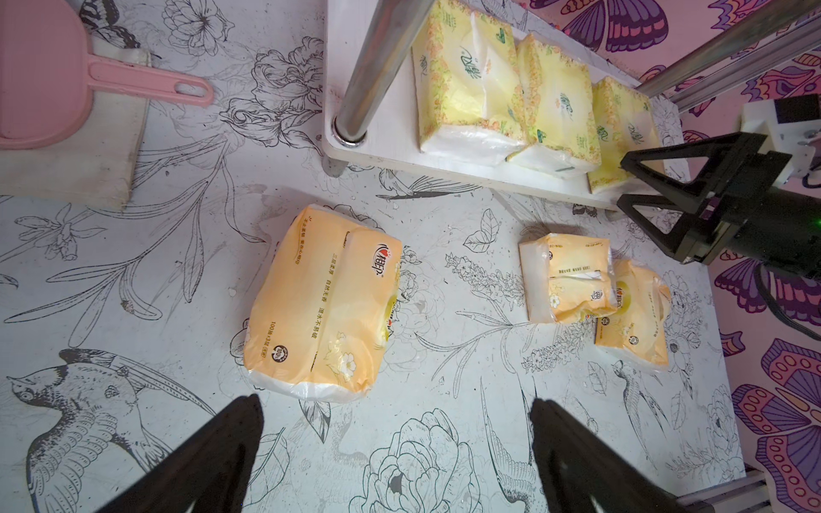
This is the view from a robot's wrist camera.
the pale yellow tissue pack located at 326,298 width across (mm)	102
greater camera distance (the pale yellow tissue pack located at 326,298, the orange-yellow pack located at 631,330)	orange-yellow pack
